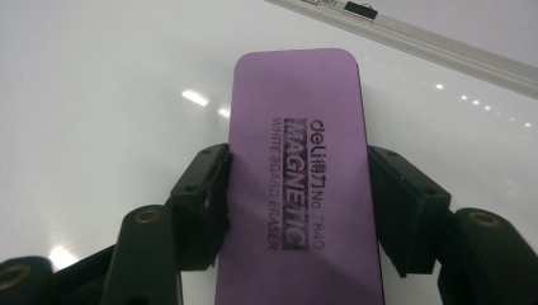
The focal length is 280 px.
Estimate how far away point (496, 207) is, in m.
0.118
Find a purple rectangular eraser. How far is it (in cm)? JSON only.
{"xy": [300, 257], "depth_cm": 7.7}
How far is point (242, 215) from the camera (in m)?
0.082
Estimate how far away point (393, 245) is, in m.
0.074
